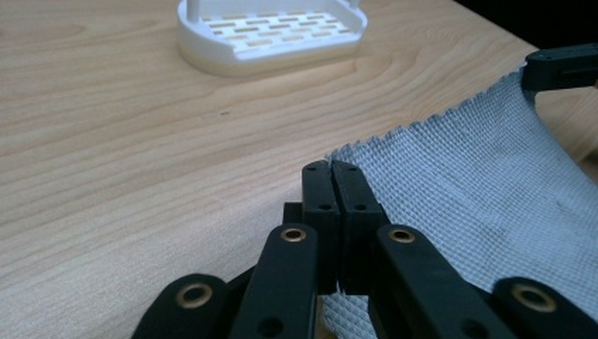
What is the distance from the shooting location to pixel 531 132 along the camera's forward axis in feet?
0.70

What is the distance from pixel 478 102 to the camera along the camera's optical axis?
0.20 meters

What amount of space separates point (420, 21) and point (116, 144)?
0.37m

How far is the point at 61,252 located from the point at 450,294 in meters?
0.13

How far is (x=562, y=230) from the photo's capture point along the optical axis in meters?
0.18

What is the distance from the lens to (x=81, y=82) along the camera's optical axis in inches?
6.85

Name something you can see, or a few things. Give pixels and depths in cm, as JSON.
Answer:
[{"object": "cloth", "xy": [478, 175], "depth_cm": 18.6}]

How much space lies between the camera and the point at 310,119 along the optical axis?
0.664 ft

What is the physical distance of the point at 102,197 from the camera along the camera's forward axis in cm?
13.4

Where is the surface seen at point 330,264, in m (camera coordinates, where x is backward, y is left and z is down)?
(-0.081, -0.008, 0.025)

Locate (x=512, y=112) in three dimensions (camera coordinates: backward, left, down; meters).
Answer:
(-0.207, -0.145, -0.039)

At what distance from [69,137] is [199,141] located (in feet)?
0.20

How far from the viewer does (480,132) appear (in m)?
0.20

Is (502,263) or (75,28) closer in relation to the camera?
(502,263)

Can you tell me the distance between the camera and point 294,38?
0.805ft

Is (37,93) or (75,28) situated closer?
(37,93)

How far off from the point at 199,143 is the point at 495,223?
0.559 ft

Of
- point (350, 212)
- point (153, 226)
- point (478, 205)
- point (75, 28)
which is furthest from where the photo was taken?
point (75, 28)
